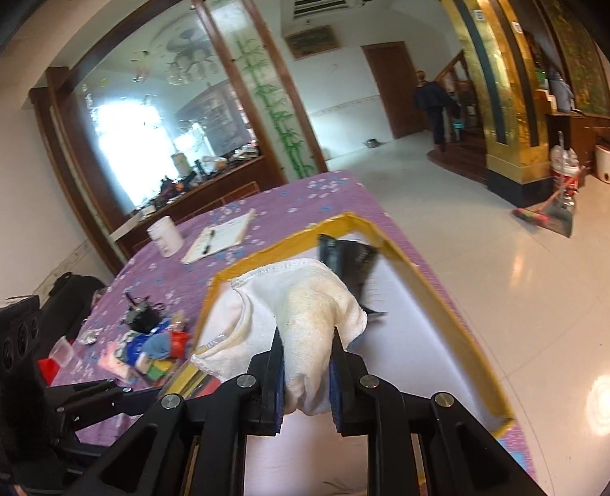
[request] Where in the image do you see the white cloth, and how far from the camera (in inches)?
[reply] (307, 313), 4 inches
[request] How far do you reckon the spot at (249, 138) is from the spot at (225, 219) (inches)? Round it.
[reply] 33 inches
